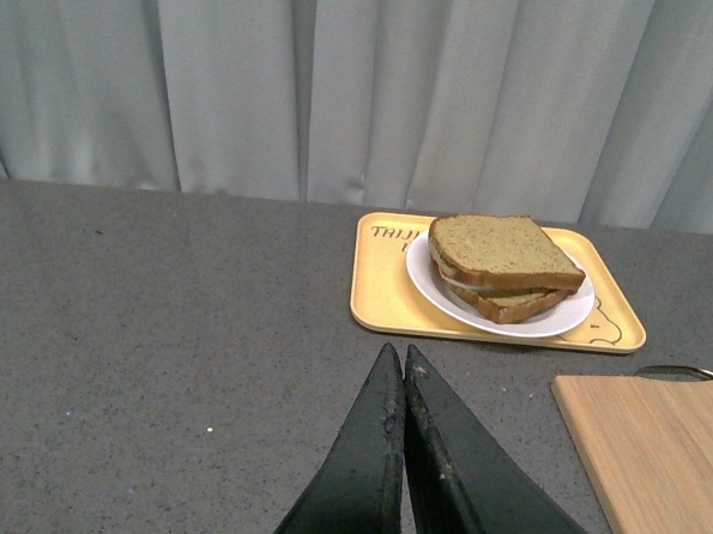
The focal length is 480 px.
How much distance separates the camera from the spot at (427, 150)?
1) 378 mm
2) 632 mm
2
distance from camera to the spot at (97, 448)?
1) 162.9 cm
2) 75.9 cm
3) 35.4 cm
3
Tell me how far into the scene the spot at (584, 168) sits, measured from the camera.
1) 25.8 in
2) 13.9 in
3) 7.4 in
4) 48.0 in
1
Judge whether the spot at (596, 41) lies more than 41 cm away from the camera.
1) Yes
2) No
1
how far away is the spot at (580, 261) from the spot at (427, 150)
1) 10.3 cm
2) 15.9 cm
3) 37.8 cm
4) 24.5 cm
4
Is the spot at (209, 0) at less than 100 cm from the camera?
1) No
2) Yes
2
